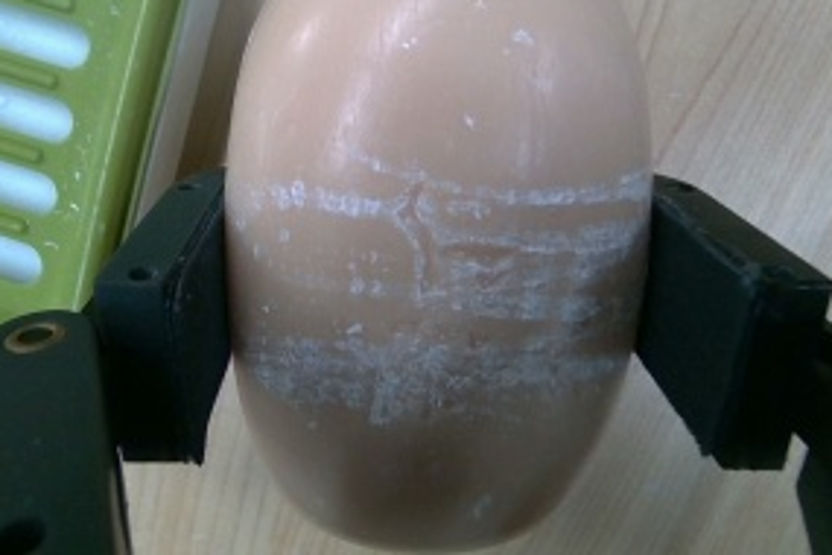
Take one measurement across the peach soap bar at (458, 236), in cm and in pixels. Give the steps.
Physical size ≈ 5.1 cm
Endpoints: (229, 236), (646, 236)
Size in the image = 646 − 229 = 417 px
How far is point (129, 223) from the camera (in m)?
0.12
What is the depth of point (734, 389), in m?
0.07
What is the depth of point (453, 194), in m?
0.07
